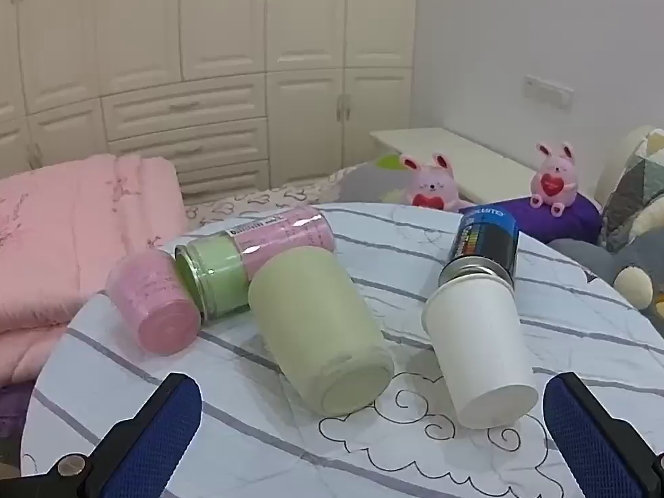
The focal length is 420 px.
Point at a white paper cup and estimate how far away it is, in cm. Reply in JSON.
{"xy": [470, 319], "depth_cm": 26.1}
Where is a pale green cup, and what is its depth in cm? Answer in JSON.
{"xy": [320, 332], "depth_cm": 24.8}
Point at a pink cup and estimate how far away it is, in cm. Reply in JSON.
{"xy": [159, 313], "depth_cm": 27.4}
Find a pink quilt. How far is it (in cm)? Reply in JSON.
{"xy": [54, 250], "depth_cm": 72.0}
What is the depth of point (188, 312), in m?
0.293
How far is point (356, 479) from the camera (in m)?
0.219
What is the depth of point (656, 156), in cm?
83.0
